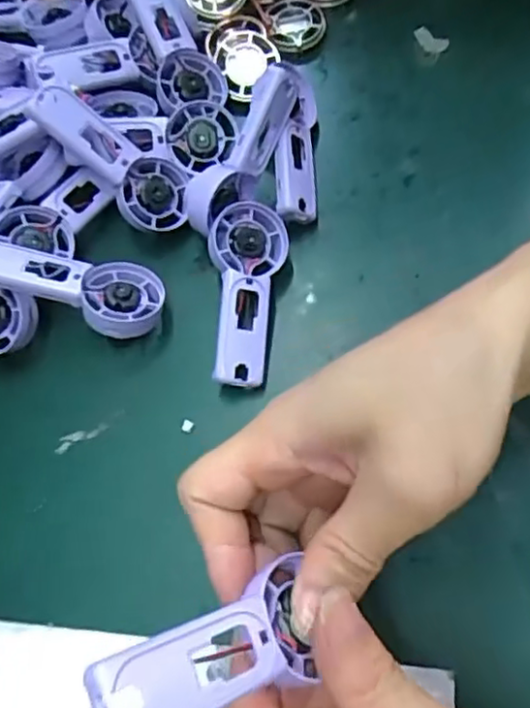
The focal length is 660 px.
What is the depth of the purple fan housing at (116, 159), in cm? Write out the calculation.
Edge pixels: (43, 88), (181, 226)
Real span ~ 10.1 cm
Span in the image = sqrt((181 - 43)**2 + (226 - 88)**2) = 195 px
Depth = focal length * real span / span in the image = 660 * 10.1 / 195 = 34.2 cm
